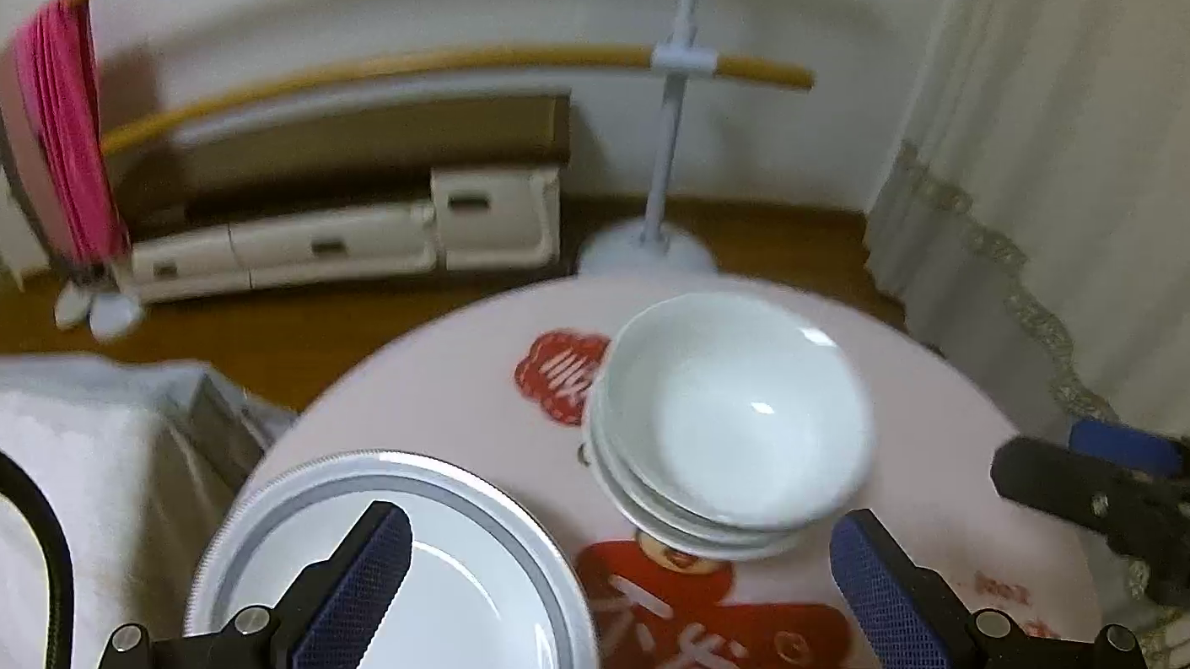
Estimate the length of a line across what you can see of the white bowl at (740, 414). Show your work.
Actual size ≈ 12.7 cm
Edges: (607, 356), (869, 465)
Apparent size = √((869 − 607)² + (465 − 356)²) = 284 px
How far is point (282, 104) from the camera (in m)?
1.138
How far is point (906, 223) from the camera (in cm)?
123.7
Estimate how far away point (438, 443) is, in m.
0.297
